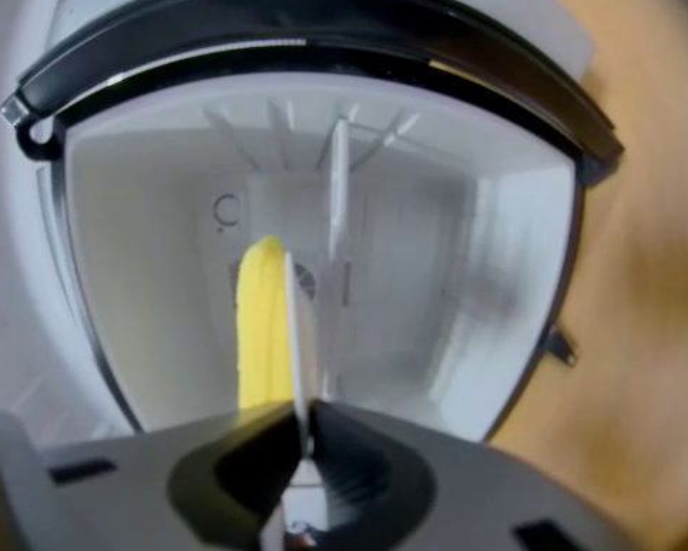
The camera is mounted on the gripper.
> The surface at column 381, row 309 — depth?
37.4 cm
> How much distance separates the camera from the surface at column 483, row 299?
27.4 cm
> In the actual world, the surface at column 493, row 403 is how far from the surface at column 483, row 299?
13.7 cm
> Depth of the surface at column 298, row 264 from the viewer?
32.3 cm
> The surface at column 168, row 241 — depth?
20.0 cm
